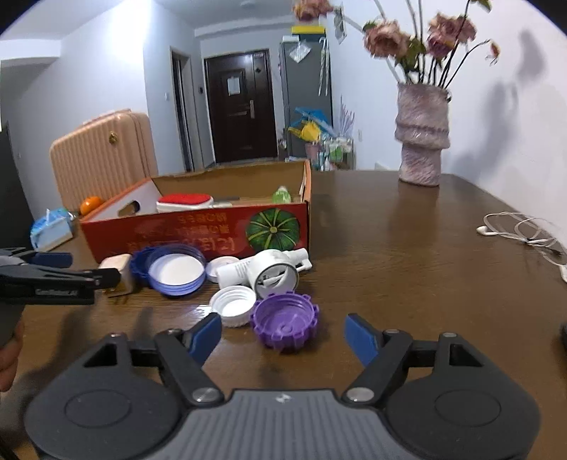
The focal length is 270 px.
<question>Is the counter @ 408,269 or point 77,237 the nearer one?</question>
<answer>The counter @ 408,269</answer>
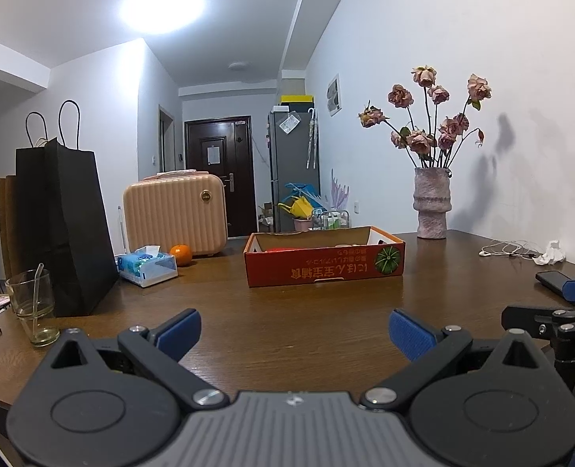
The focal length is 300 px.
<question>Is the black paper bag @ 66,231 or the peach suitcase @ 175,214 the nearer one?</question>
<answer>The black paper bag</answer>
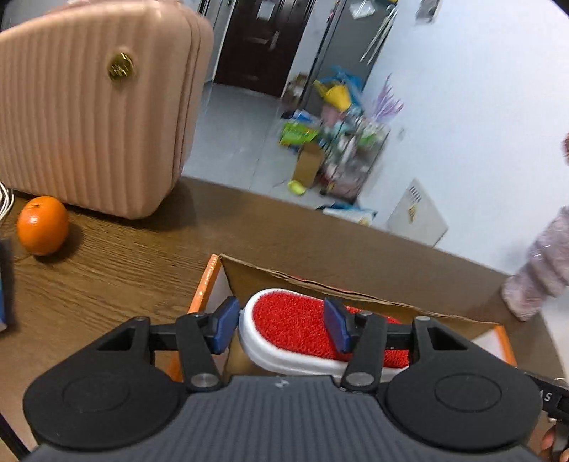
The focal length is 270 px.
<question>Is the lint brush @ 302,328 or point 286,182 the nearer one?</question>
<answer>The lint brush @ 302,328</answer>
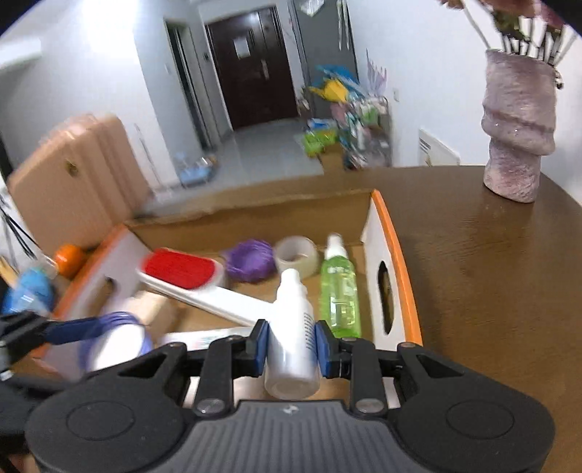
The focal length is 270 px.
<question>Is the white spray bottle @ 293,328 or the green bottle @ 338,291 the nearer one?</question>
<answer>The white spray bottle</answer>
